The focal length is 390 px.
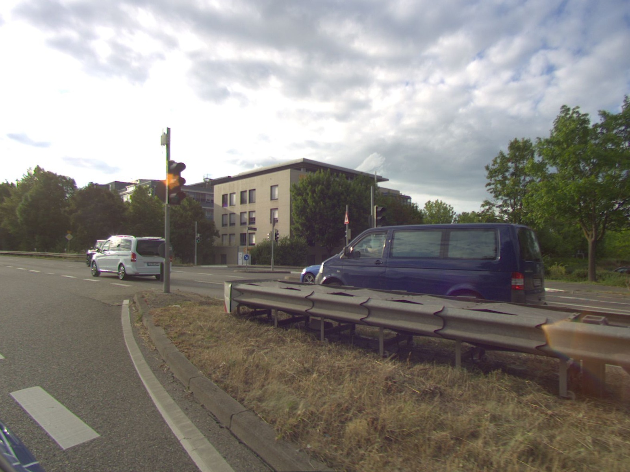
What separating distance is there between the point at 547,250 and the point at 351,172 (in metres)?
65.3

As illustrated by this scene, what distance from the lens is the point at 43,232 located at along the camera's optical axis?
58.8m

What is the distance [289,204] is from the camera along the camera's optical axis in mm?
56744

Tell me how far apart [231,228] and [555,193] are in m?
52.6

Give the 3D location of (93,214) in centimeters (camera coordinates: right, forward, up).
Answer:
(-2590, 4548, 242)

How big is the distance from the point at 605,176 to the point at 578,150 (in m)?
3.49

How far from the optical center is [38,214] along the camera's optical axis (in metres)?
55.0

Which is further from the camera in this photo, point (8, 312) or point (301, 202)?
point (301, 202)

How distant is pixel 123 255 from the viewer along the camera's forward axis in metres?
16.6

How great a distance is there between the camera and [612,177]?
21042mm

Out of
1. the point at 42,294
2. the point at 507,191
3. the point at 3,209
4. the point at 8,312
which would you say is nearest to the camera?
the point at 8,312

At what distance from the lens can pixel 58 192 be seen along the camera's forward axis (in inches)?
2301

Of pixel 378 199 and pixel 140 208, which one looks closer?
pixel 378 199

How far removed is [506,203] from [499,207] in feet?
2.71

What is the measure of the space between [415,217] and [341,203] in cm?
1976

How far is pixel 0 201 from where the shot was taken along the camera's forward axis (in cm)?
7429

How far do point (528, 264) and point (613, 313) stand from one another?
2147mm

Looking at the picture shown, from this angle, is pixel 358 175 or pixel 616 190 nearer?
pixel 616 190

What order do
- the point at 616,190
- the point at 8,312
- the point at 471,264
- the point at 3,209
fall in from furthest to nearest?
the point at 3,209 → the point at 616,190 → the point at 8,312 → the point at 471,264

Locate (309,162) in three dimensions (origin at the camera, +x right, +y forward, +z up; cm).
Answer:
(-92, 6296, 1152)

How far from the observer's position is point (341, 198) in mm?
49528

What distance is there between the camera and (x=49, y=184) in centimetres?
5853

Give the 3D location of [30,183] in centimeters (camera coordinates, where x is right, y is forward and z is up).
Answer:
(-4560, 6236, 827)
